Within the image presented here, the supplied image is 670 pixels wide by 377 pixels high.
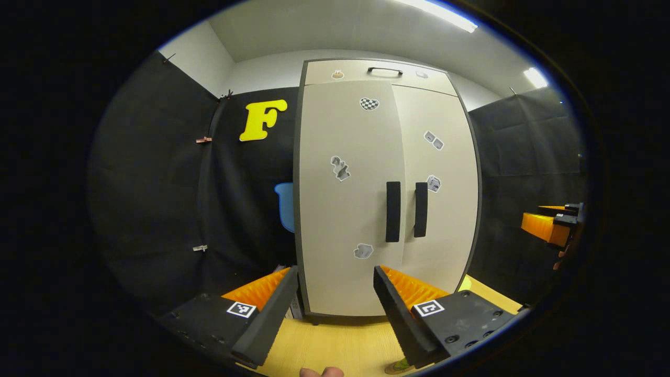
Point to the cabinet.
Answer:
(384, 188)

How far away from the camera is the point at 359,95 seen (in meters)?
0.375

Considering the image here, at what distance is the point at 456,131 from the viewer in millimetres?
376

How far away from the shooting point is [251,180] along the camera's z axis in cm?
86.6

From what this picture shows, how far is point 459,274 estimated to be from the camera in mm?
363

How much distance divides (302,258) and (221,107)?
1.169m

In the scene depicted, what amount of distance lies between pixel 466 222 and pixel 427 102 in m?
0.420

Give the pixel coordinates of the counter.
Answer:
(340, 345)

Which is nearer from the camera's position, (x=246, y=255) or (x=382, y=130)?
(x=382, y=130)

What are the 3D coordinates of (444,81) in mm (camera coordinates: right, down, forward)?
(388, -439, 370)

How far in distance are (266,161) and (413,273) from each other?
908 millimetres

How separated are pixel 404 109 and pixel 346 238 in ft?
1.385

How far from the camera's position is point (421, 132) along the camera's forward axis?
385 mm

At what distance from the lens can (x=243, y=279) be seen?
0.829 m

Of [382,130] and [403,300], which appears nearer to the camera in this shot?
[403,300]

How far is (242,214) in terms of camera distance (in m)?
0.843

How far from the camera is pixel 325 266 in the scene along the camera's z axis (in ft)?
1.247

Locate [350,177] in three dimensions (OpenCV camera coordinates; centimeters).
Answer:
(3.6, -3.4, 37.4)
